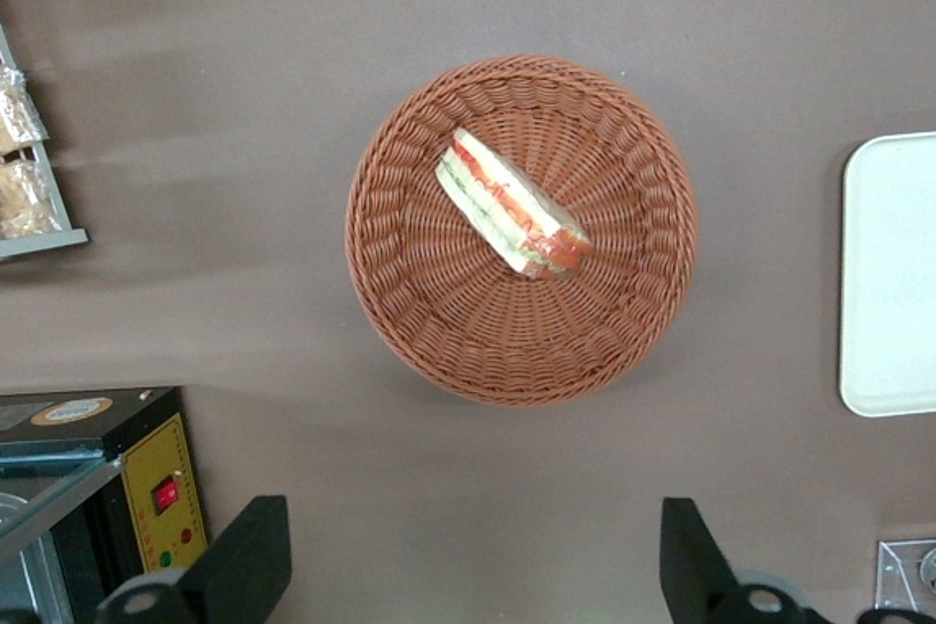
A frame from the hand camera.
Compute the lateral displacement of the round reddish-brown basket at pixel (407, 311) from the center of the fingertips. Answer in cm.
9.3 cm to the left

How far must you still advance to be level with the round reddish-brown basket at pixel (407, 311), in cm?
40.9 cm

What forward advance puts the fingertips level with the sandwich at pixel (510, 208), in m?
0.321 m

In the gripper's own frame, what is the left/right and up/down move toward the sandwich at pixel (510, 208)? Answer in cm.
0.2 cm to the right, 7.1 cm up

